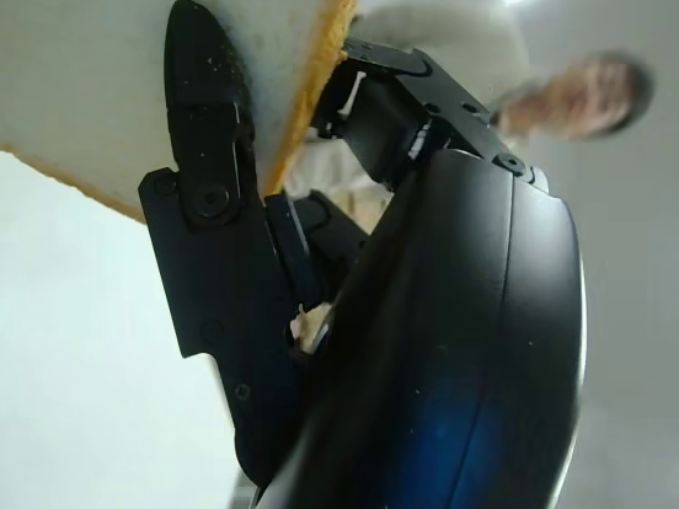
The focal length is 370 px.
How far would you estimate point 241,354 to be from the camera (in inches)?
2.77

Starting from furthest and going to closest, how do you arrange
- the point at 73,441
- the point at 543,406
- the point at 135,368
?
the point at 135,368
the point at 73,441
the point at 543,406

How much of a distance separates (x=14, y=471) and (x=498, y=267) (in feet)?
1.240

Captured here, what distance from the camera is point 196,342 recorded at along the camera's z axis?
71 mm

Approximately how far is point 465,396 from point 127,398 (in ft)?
1.513

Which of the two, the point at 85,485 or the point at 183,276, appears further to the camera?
the point at 85,485

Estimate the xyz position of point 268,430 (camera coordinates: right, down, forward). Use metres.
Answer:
(-0.013, 0.032, 0.068)

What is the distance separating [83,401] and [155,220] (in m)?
0.370

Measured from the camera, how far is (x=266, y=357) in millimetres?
70

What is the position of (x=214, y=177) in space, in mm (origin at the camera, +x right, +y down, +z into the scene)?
(-27, -16, 76)

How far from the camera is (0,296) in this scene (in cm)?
26.5

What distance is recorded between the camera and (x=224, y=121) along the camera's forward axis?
0.080m

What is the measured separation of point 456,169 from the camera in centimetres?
7.5

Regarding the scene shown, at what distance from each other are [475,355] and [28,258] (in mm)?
362

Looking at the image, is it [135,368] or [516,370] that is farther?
[135,368]

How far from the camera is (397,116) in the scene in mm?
96

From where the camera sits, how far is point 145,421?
17.41 inches

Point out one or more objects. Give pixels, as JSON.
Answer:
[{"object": "person", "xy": [577, 94]}, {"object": "toast", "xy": [73, 44]}]
